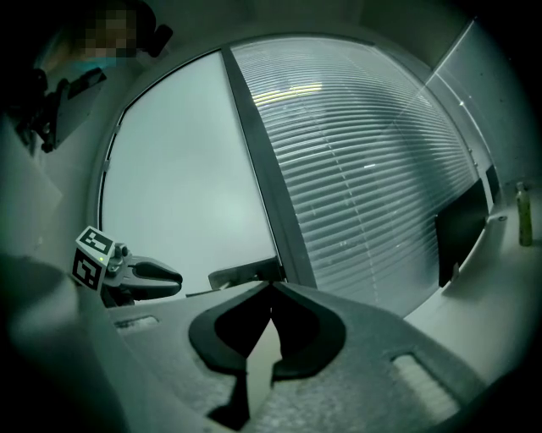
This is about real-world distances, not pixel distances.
range the spot at pixel 210,178 to the spot at pixel 335,230 - 0.329 metres
range the spot at pixel 354,156 to the spot at pixel 250,183 - 0.271 metres
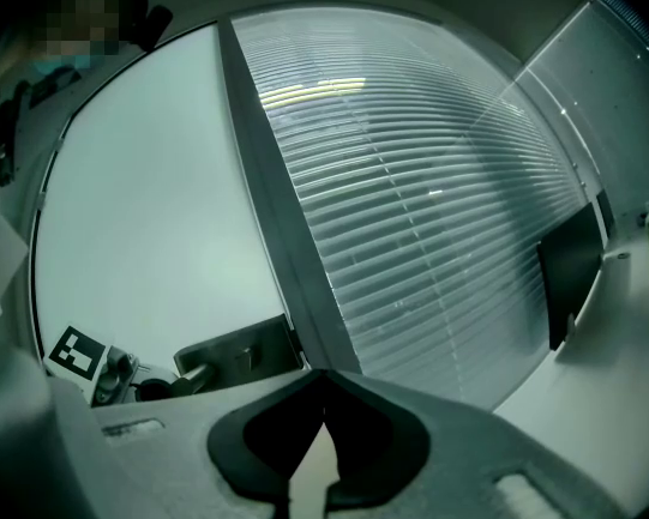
range the spot at pixel 323,331 to the spot at pixel 415,284 - 0.137 metres
range the spot at pixel 492,241 to the spot at pixel 338,215 - 0.273 metres
